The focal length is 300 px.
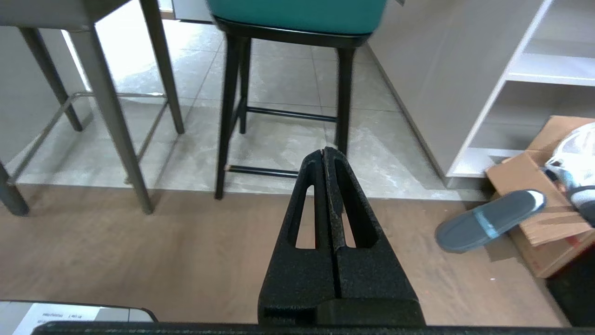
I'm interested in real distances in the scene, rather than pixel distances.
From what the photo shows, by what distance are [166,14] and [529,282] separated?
101.95 inches

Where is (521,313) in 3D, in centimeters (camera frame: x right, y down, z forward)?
(57.7, 37.5, 76.5)

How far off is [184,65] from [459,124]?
4.659 feet

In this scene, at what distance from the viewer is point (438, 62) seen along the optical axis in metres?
1.068

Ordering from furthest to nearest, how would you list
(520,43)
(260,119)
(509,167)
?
(260,119), (509,167), (520,43)

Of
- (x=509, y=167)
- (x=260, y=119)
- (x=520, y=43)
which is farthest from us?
(x=260, y=119)

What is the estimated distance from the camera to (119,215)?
2.910 ft

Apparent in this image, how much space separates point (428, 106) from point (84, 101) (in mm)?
1437

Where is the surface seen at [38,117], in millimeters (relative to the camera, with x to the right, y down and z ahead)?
(-976, -188, 1112)

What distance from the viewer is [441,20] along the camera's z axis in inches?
41.49

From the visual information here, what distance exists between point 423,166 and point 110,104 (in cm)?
105.7

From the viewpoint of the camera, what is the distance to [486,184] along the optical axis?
109.5 centimetres

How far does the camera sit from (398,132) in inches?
53.06

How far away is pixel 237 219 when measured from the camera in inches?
36.00

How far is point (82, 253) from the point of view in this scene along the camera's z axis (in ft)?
2.575

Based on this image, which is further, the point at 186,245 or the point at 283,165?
the point at 283,165

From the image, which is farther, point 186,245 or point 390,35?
point 390,35

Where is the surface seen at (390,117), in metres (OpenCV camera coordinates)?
(0.443, -0.246, 1.449)

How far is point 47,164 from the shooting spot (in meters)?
1.006

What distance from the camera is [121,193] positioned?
947 millimetres

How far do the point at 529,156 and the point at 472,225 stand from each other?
0.289 meters

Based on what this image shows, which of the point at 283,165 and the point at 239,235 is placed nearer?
the point at 239,235

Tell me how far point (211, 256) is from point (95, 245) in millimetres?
317
